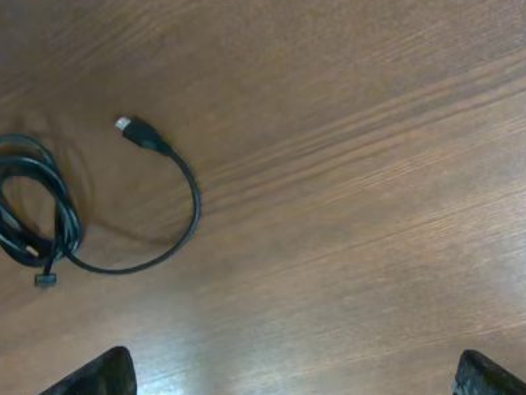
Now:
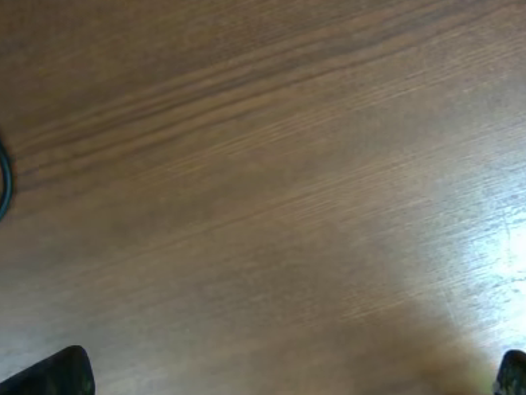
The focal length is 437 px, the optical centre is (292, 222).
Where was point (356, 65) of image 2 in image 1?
[479, 107]
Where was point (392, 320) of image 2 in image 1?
[517, 338]
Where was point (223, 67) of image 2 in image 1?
[363, 115]
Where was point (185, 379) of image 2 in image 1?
[323, 378]
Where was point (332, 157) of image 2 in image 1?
[457, 187]
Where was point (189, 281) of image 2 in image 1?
[330, 292]
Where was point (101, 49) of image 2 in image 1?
[269, 106]
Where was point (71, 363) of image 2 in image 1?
on the gripper
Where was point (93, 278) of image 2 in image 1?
[253, 286]
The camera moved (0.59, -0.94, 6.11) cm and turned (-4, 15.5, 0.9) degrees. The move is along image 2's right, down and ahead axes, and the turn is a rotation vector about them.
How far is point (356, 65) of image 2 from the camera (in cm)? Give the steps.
Match in image 1: (479, 107)
Lens distortion: small
With the camera's turn undone = (479, 107) rotated by (4, -15.5, -0.9) degrees = (351, 81)
Parallax in y = 81 - 65 = 16 px
Pixels from centre = 81 - 222 = -141 px
Depth = (focal length · move down - pixels from centre · move ahead) / parallax = (437 · (-0.94) - (-141) · 6.11) / 16 = (-410.78 - (-861.51)) / 16 = 450.73 / 16 = 28.2 cm
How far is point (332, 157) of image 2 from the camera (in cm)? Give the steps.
Match in image 1: (457, 187)
Lens distortion: small
With the camera's turn undone = (457, 187) rotated by (4, -15.5, -0.9) degrees = (332, 157)
Parallax in x = 332 - 332 = 0 px, too small to triangulate
Estimated depth ≈ 30.4 cm
